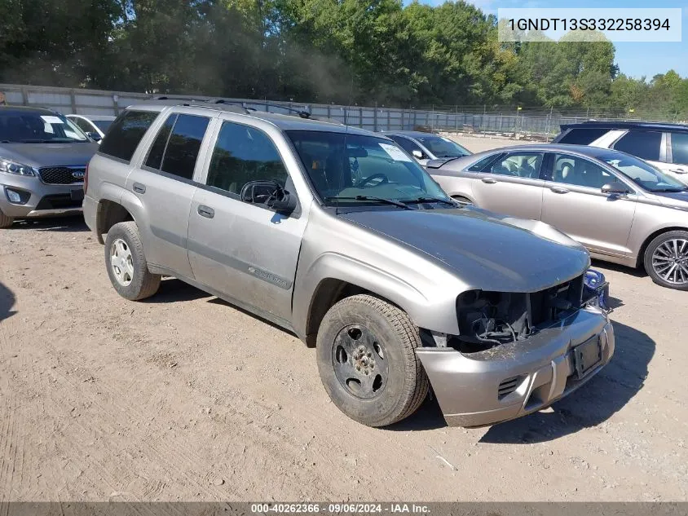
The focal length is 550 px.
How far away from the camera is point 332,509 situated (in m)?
2.69

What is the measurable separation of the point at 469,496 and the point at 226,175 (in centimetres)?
285

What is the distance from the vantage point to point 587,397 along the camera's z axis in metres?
3.85

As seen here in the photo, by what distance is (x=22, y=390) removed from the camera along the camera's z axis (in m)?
3.63

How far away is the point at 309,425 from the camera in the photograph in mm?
3377

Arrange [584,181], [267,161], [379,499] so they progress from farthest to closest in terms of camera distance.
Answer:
[584,181] > [267,161] > [379,499]

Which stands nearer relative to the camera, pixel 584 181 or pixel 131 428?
pixel 131 428

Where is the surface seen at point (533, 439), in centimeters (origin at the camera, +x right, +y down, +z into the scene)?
(114, 110, 333)

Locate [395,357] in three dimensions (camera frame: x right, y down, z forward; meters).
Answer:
(0.29, 0.55, 3.06)

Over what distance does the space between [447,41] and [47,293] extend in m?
77.4

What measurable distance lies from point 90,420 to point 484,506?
2313 millimetres

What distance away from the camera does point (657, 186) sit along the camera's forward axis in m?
7.07

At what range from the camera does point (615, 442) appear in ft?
10.9

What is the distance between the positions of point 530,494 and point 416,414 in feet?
2.98

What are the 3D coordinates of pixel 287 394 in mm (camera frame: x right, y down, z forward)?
(-382, 922, 3723)

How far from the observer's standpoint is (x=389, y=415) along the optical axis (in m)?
3.18

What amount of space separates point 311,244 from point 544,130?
4591cm

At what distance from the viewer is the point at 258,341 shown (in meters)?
4.52

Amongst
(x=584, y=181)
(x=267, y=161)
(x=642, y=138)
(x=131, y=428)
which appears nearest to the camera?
(x=131, y=428)

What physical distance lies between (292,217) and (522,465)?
2.09 meters

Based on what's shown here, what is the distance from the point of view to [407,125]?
48184 mm

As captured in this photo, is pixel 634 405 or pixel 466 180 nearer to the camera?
pixel 634 405

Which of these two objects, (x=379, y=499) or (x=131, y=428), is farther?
(x=131, y=428)
